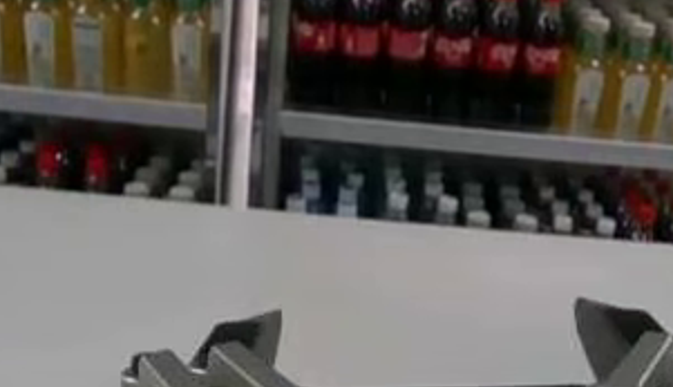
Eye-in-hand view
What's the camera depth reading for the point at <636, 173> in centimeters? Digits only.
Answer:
134
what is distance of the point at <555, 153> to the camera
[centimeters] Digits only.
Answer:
114
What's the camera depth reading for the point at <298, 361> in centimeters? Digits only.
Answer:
44
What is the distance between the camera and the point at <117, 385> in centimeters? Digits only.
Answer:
41
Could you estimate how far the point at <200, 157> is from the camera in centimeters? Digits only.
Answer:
133
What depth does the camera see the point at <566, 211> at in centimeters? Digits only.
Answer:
125
